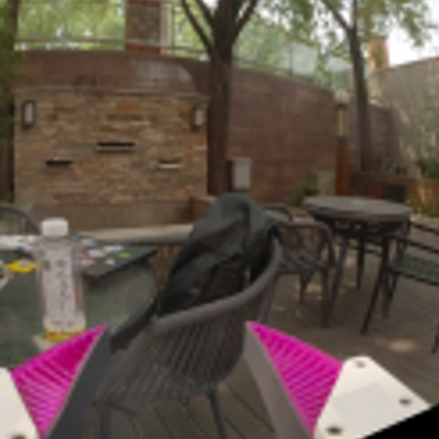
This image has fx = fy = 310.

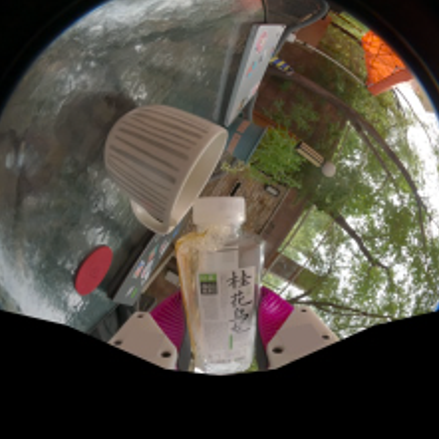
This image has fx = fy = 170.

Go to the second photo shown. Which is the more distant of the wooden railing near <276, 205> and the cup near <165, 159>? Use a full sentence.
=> Looking at the wooden railing near <276, 205> and the cup near <165, 159>, the one further back is the wooden railing.
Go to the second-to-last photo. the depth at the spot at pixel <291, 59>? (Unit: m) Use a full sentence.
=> The distance from the camera to the spot at pixel <291, 59> is 4.5 meters.
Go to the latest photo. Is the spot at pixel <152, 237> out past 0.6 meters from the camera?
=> No
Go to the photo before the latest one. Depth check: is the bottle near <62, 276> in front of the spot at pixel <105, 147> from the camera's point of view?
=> Yes
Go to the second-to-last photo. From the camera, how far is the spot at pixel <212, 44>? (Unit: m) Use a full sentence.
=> The depth of the spot at pixel <212, 44> is 3.8 meters.
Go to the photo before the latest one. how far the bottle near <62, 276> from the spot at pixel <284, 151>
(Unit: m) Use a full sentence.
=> The vector from the bottle near <62, 276> to the spot at pixel <284, 151> has a length of 4.7 meters.
